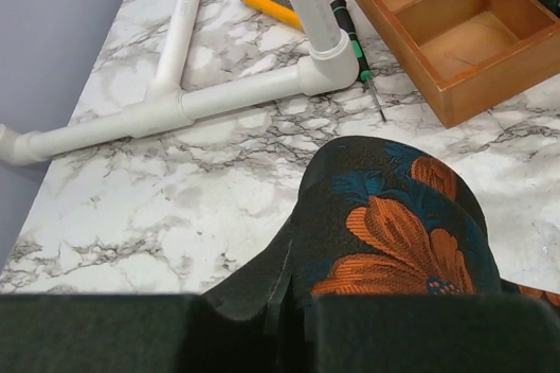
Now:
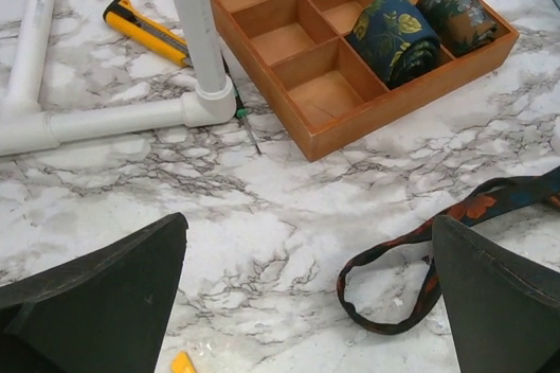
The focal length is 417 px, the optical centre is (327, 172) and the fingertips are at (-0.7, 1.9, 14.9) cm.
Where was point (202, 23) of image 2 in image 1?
out of view
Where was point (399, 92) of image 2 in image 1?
out of view
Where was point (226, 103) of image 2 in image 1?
[343, 63]
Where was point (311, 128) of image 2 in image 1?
[441, 81]
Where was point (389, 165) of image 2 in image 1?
out of view
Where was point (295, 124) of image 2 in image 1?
[424, 79]
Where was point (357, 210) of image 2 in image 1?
[509, 189]
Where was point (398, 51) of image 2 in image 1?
out of view
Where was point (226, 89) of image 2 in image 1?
[340, 45]
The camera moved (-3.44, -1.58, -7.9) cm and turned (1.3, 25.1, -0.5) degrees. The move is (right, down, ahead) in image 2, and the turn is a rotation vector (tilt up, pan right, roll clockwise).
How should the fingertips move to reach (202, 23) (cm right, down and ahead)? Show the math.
In image 1: out of view, so can't triangulate
Estimated depth ≈ 30.8 cm
Right of the camera = (x - centre x) · depth / focal length = (202 - 327) · 30.8 / 417 = -9.2 cm
Down from the camera = (y - centre y) · depth / focal length = (23 - 172) · 30.8 / 417 = -11.0 cm
From the fingertips = (right, down, depth) - fingertips = (-9.2, -11.0, 30.8) - (-0.7, 1.9, 14.9) = (-8.5, -12.9, 15.9) cm
Between the fingers? no
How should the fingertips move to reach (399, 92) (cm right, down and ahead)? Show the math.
In image 1: out of view, so can't triangulate
Estimated depth ≈ 39.0 cm
Right of the camera = (x - centre x) · depth / focal length = (399 - 327) · 39.0 / 417 = 6.7 cm
Down from the camera = (y - centre y) · depth / focal length = (92 - 172) · 39.0 / 417 = -7.5 cm
From the fingertips = (right, down, depth) - fingertips = (6.7, -7.5, 39.0) - (-0.7, 1.9, 14.9) = (7.4, -9.4, 24.1) cm
Between the fingers? no
